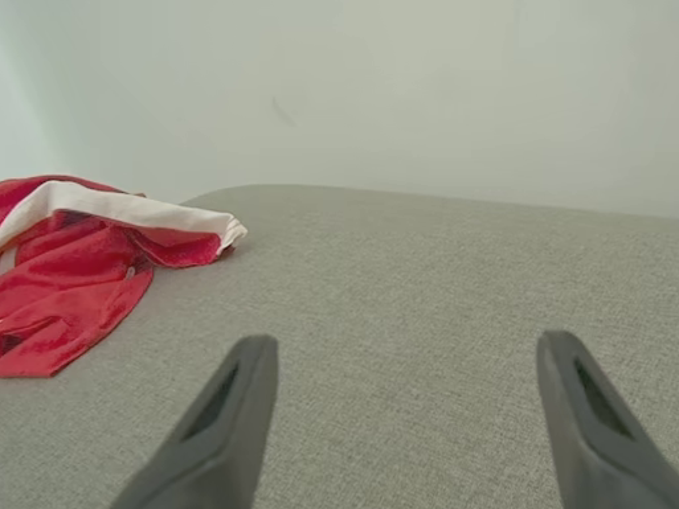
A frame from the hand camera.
In this picture, how far from the camera is the surface at (65, 155) (centimeters)? No need to be exact. 113 cm
For this image, is the surface at (279, 39) less than 130 cm away from the camera? (yes/no) Yes
At what distance from the camera does the surface at (416, 45) appear (centimeters)? No need to be exact. 62 cm
How far off is the surface at (36, 422) from whoever took this picture (centimeters)? No need to be exact. 36 cm
Determine whether the surface at (483, 464) is located at a distance greater than 40 cm from the camera. (yes/no) No
The surface at (200, 78) vs the surface at (539, 212): is the first one nearer the camera? (yes/no) No
